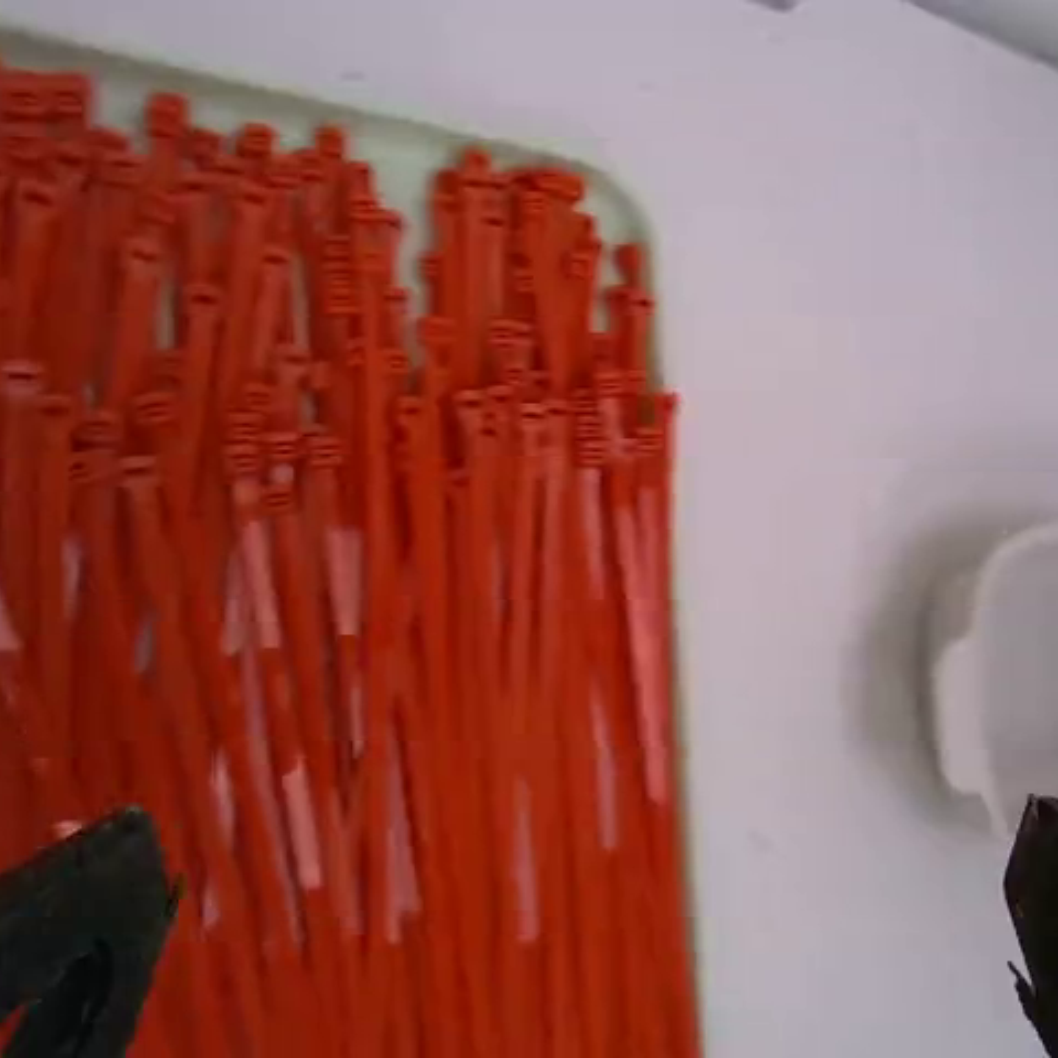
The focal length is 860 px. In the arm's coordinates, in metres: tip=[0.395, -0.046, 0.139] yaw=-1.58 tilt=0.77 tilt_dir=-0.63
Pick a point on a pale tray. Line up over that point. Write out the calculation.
Pale tray: pixel (402, 166)
Spot straight below the gripper: (302, 743)
Gap right in the image: about 0.022 m
Gap up in the image: about 0.173 m
Image right, in the arm's axes = (cos(yaw), sin(yaw)) = (cos(-1.58), sin(-1.58)) = (-0.009, -1.000)
Image up, in the arm's axes = (-sin(yaw), cos(yaw)) = (1.000, -0.009)
Move = gap right * image right + gap up * image up = 0.022 * (-0.009, -1.000) + 0.173 * (1.000, -0.009) = (0.173, -0.024) m
Target = tip + move = (0.395, -0.046) + (0.173, -0.024) = (0.568, -0.070) m
Length of the move = sqrt(0.173^2 + (-0.024)^2) = 0.175 m
Lined up before the move (within 0.02 m)? 0.175 >= 0.02, so no
